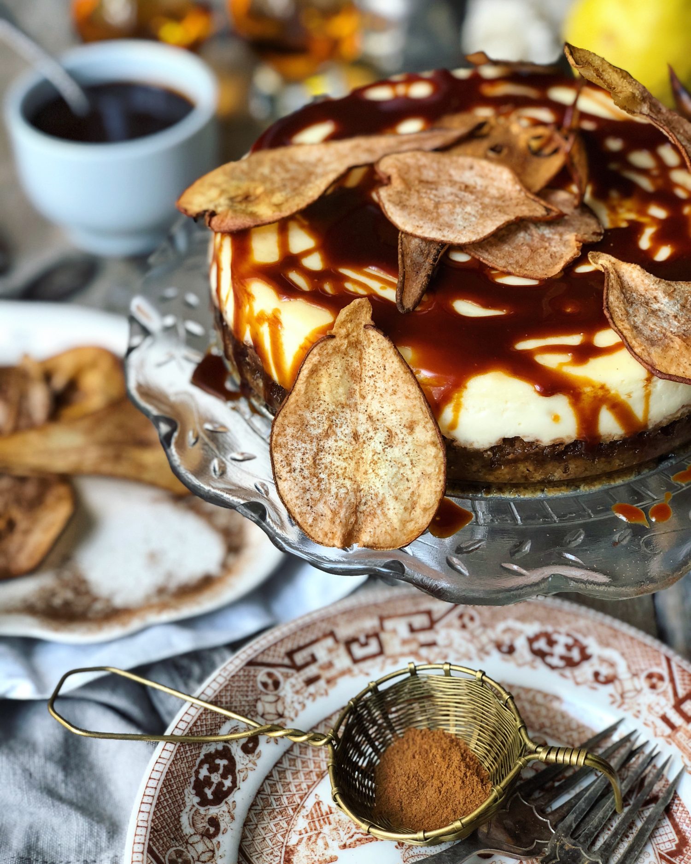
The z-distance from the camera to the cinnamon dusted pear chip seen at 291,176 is 16.6 in.
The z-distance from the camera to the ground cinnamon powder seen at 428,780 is 15.8 in.
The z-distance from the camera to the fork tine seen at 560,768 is 16.1 in.
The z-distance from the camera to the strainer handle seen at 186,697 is 16.0 in.
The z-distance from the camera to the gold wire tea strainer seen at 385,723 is 16.5 in.
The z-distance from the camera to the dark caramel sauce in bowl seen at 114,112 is 24.3 in.
